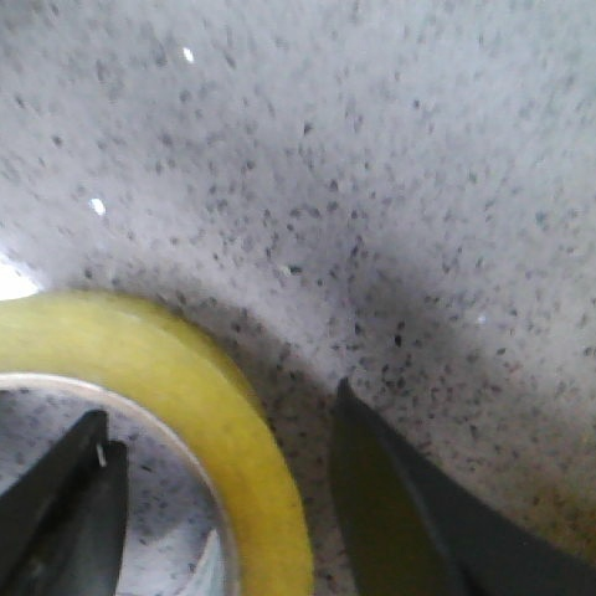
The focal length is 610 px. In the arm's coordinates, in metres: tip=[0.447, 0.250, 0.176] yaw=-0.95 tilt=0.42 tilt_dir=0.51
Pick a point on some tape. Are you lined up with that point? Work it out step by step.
Tape: pixel (122, 344)
Spot straight below the gripper: (229, 451)
Offset right in the image ≈ -0.020 m
Offset up in the image ≈ 0.020 m
Image right, in the arm's axes = (cos(yaw), sin(yaw)) = (cos(-0.95), sin(-0.95)) = (0.582, -0.813)
Image up, in the arm's axes = (-sin(yaw), cos(yaw)) = (0.813, 0.582)
Move = offset right × image right + offset up × image up = -0.020 × (0.582, -0.813) + 0.020 × (0.813, 0.582) = (0.005, 0.028) m
Target = tip + move = (0.447, 0.250) + (0.005, 0.028) = (0.452, 0.278) m
Length of the move = √(0.005² + 0.028²) = 0.028 m
Lined up (within 0.02 m)? 0.028 ≥ 0.02, so no
